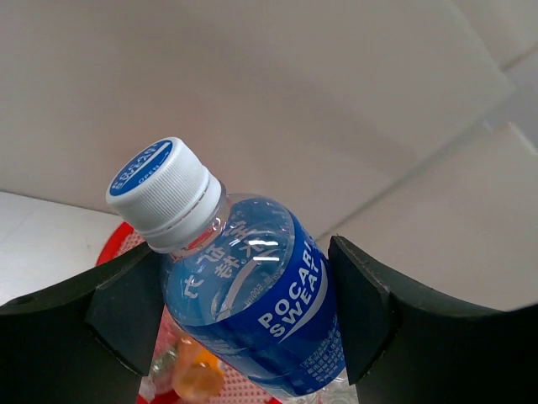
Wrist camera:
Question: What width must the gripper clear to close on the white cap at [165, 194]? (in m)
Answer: About 0.034 m.

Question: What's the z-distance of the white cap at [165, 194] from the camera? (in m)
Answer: About 0.097 m.

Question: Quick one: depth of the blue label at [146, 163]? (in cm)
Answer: About 10.4 cm.

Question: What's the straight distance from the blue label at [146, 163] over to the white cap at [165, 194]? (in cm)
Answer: About 1.4 cm.

